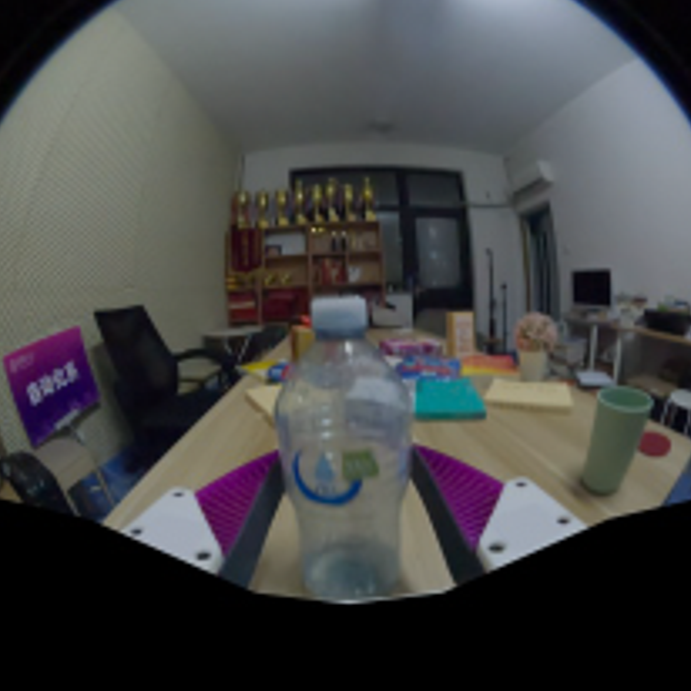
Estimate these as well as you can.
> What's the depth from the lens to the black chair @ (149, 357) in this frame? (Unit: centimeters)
128.4 cm
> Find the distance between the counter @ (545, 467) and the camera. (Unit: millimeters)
288 mm
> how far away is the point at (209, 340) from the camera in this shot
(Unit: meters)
2.747 m
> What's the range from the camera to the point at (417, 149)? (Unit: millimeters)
3296 mm
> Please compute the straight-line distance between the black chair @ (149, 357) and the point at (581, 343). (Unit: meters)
3.040 m
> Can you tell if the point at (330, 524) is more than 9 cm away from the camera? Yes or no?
Yes
